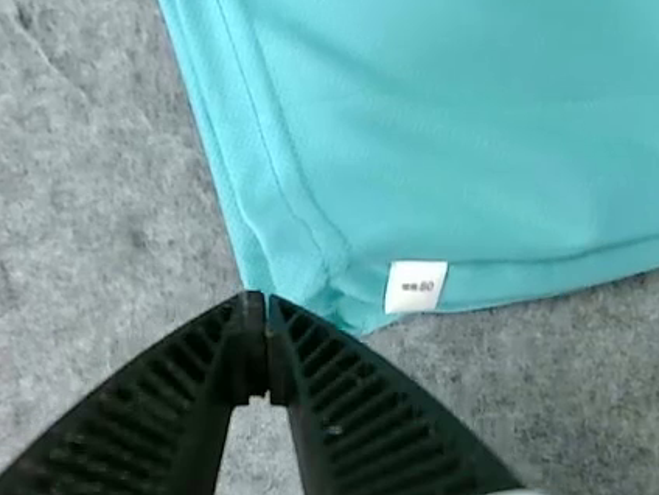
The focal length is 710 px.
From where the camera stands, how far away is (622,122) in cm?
20.4

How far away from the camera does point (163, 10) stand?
195 mm

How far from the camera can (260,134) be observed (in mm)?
197

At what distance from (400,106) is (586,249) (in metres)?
0.07

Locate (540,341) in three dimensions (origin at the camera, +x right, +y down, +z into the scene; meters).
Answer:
(0.060, 0.027, 0.209)

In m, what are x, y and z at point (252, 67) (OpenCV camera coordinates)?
(-0.022, -0.051, 0.196)

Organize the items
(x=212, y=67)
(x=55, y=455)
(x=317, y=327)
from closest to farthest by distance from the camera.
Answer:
(x=55, y=455) < (x=317, y=327) < (x=212, y=67)

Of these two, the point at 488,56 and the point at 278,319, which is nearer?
the point at 278,319

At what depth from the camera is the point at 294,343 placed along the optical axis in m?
0.12

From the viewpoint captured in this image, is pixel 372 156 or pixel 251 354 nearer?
pixel 251 354

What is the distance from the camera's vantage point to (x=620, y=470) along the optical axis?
0.698 feet

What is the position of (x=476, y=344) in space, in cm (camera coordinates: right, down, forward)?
(4.2, 2.8, 20.9)

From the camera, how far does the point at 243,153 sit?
0.20 metres

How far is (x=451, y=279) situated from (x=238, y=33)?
0.09 m

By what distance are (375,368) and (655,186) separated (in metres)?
0.14

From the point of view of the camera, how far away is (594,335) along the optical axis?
0.21 m

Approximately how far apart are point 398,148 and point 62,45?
102 mm

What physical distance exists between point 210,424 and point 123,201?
0.12 m

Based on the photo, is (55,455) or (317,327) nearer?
(55,455)

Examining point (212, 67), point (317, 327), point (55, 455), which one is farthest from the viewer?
point (212, 67)

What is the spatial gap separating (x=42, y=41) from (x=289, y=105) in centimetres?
7.5

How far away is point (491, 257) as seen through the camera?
8.04 inches

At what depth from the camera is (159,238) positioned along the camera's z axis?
0.673 feet
